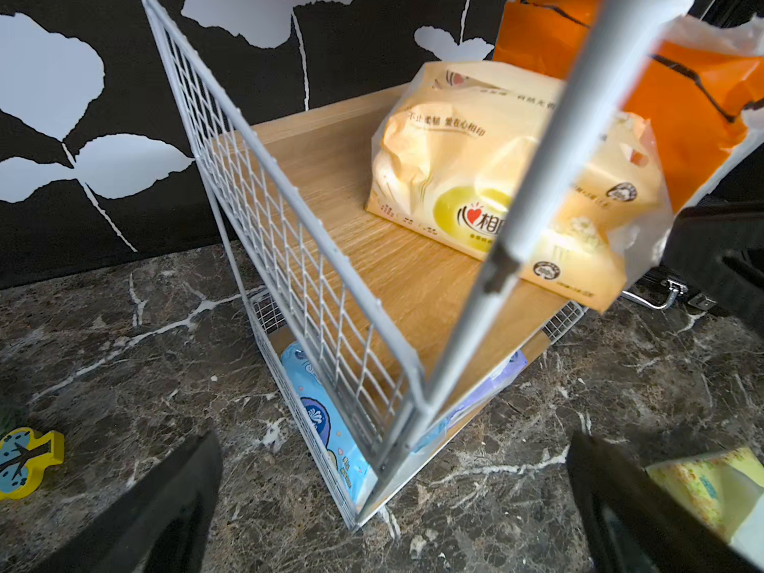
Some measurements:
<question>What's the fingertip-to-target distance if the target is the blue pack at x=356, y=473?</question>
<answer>8.8 inches</answer>
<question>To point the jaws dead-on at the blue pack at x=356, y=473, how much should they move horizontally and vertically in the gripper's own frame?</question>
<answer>left by 1.4 inches, down by 7.4 inches</answer>
